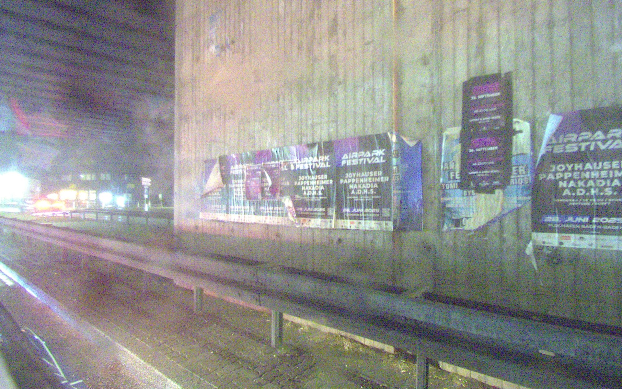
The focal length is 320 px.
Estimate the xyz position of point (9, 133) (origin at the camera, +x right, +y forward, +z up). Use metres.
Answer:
(-15.99, 17.44, 3.13)

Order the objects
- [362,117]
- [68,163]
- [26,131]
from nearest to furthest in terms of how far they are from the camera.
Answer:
[362,117] < [26,131] < [68,163]

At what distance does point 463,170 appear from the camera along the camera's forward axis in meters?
2.42

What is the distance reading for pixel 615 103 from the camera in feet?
6.10

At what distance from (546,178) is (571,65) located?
69cm

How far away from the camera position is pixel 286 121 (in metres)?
3.54

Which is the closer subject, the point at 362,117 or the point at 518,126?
the point at 518,126

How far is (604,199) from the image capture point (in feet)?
6.28

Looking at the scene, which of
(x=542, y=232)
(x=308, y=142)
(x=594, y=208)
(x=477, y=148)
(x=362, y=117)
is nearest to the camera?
(x=594, y=208)

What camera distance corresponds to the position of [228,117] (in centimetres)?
415

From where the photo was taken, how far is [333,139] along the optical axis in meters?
3.15

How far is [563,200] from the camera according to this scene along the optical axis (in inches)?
79.7

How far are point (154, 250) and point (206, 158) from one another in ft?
17.7

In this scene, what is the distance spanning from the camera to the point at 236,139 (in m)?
4.09

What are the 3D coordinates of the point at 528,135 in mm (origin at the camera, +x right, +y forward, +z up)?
(1494, 2174, 378)

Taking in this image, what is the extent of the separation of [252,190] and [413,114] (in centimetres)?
202

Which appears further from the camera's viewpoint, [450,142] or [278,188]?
[278,188]

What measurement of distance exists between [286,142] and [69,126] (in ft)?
55.6

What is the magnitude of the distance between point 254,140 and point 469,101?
92.0 inches

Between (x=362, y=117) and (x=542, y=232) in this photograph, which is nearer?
(x=542, y=232)

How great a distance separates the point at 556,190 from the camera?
6.73 ft

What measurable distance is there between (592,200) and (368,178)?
1.52 metres

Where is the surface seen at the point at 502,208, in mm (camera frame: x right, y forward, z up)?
(1368, 2245, -100)
